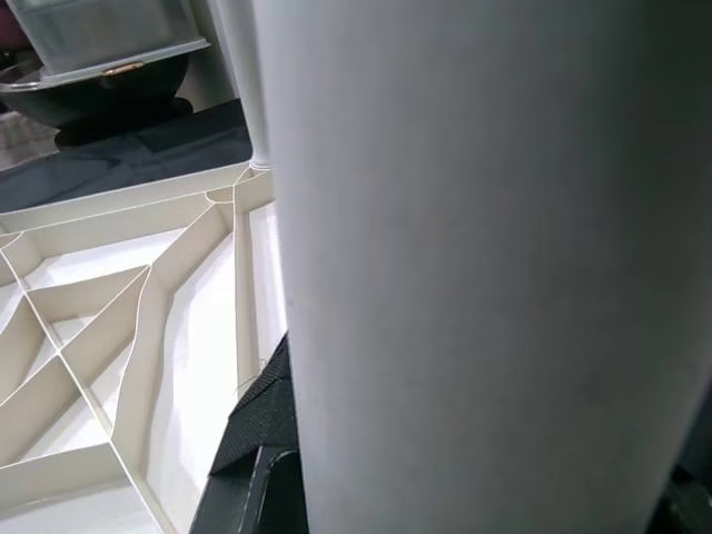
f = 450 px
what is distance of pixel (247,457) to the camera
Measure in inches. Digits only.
2.5
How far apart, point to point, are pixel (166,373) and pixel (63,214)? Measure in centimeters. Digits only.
24.8
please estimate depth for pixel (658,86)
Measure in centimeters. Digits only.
4.1
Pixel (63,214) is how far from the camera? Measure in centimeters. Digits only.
41.3
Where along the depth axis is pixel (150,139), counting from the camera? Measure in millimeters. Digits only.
580
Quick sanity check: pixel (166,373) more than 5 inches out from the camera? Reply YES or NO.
YES.
